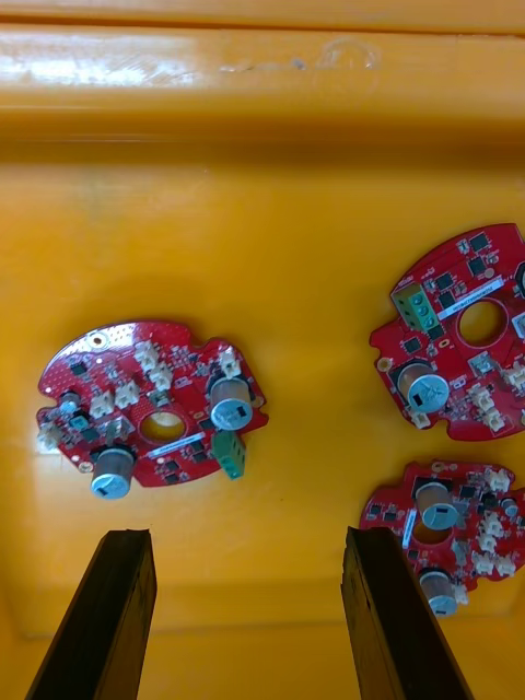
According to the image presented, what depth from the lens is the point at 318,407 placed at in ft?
0.64

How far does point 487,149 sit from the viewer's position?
15.4cm

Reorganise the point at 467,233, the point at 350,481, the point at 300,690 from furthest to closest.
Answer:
1. the point at 300,690
2. the point at 350,481
3. the point at 467,233

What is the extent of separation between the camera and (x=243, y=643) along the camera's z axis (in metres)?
0.25

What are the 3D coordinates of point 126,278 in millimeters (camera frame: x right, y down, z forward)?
(-49, -24, 167)

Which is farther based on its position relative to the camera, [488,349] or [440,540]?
[440,540]

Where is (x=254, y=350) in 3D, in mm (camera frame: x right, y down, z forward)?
(1, 5, 182)

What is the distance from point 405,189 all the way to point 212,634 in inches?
10.35

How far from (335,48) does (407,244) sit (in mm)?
95

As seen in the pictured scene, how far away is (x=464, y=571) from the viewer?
0.750 ft

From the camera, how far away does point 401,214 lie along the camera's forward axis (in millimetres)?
162

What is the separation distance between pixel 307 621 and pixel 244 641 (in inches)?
1.56

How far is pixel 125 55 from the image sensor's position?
8.4cm

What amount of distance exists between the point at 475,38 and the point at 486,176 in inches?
3.27

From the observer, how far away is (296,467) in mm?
209

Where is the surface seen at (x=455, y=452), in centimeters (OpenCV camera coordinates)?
(9.9, 5.5, 20.8)

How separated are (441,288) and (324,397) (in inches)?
2.64

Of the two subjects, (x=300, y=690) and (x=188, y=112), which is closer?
(x=188, y=112)

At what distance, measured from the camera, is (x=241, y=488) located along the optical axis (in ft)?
0.70

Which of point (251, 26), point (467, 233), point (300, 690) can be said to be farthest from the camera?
point (300, 690)

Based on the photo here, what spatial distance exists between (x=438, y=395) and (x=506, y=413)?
0.143 ft

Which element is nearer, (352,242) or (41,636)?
(352,242)

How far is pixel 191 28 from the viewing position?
8.3cm
